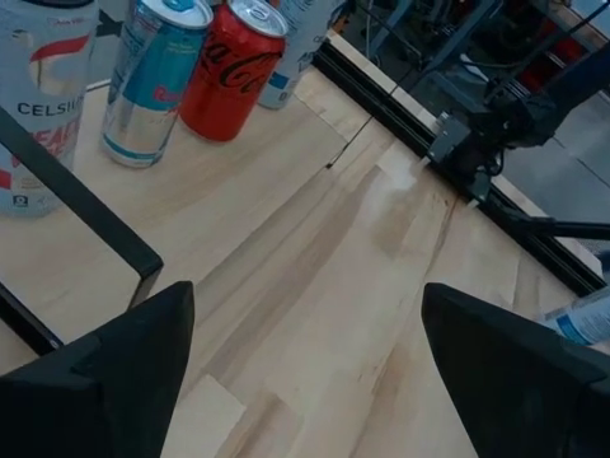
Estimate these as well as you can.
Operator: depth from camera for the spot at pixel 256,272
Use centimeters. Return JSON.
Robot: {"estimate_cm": 39.6}
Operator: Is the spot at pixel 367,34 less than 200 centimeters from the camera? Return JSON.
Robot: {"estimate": false}
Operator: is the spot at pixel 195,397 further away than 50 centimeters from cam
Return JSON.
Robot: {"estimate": false}
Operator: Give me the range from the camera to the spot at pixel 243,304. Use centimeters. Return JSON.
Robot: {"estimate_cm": 36.8}
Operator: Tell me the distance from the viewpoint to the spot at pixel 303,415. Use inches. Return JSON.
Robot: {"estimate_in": 13.3}
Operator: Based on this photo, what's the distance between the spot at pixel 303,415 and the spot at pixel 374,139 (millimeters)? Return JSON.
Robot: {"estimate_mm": 463}
